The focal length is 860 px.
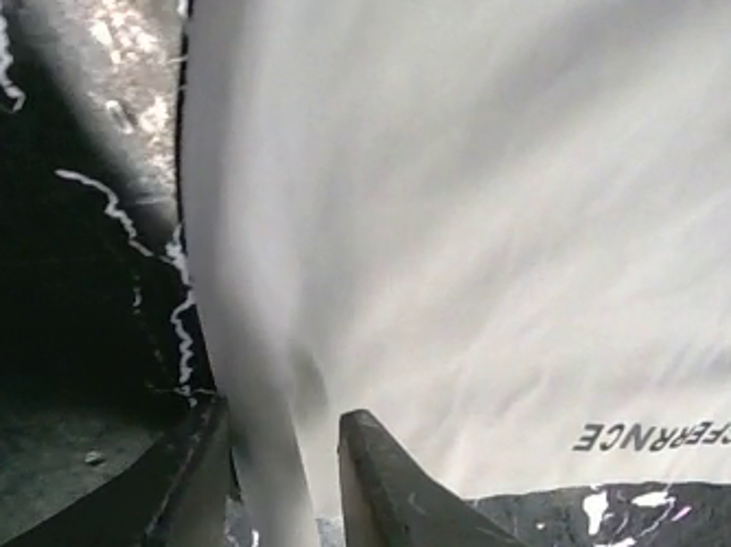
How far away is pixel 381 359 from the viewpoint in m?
0.162

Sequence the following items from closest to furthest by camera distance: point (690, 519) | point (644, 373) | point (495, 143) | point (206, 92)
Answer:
point (206, 92)
point (495, 143)
point (644, 373)
point (690, 519)

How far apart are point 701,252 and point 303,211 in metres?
0.100

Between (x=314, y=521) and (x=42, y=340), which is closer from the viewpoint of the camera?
(x=42, y=340)

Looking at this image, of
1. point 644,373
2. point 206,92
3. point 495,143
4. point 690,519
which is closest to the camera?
point 206,92

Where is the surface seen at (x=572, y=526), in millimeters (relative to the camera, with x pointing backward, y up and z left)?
(-215, -63, -51)

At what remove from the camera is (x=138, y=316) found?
134mm

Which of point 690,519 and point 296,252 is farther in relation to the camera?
point 690,519

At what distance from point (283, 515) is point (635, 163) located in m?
0.097

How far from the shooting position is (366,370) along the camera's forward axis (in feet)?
0.528

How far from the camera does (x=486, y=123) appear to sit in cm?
15.2

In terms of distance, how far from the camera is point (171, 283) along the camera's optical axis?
0.134 m

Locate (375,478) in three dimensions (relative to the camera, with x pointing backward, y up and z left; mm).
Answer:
(-106, -25, -1)

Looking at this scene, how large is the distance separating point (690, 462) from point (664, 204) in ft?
0.271

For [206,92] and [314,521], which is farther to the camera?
[314,521]

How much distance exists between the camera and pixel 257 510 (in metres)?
0.159

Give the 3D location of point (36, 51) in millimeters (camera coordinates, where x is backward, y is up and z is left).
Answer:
(-111, 30, 44)

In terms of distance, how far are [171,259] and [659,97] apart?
3.90 inches

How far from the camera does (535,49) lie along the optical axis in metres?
0.151

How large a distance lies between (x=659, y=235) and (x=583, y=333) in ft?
0.085

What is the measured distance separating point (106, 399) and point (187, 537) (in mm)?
45

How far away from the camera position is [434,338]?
167 mm

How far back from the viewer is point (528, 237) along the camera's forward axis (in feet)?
0.550
